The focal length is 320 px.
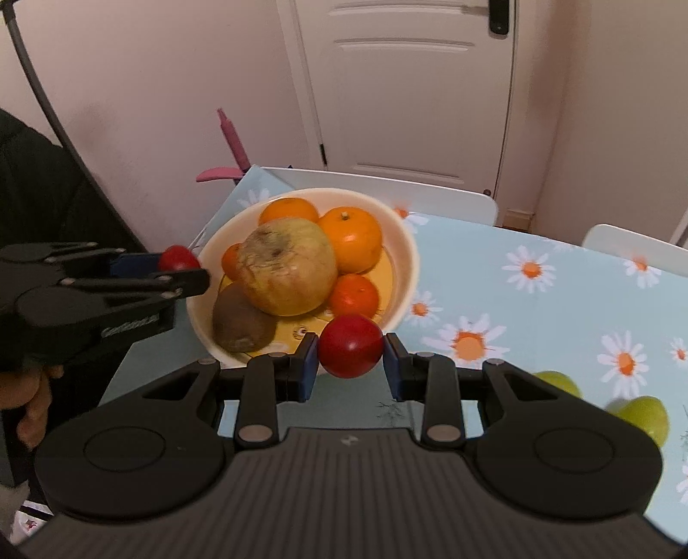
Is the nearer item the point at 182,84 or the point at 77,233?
the point at 77,233

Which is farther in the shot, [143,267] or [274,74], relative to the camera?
[274,74]

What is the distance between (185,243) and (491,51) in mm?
1122

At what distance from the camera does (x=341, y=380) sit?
0.229 metres

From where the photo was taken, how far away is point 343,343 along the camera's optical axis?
0.429ft

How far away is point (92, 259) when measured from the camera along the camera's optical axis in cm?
16.2

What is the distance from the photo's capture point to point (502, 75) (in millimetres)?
835

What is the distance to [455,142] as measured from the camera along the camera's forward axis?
1.111 metres

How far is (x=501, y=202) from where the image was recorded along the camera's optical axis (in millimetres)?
1236

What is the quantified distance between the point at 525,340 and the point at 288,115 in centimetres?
120.6

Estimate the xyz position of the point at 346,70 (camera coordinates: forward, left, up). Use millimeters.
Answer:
(1030, 7, 731)

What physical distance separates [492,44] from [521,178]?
0.545 meters

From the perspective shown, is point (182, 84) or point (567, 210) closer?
point (182, 84)

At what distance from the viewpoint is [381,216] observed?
0.294m

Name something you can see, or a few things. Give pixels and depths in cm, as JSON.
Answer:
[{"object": "kiwi", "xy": [243, 320], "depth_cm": 22.5}, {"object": "big brownish-yellow fruit", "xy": [286, 267], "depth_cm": 20.1}, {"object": "cream bowl", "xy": [406, 241], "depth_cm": 26.4}, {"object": "table", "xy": [538, 310], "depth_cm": 24.2}]

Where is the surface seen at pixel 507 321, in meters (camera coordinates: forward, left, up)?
(0.241, -0.131, -0.044)

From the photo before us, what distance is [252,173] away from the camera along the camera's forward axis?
0.341 m

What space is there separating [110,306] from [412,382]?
130mm
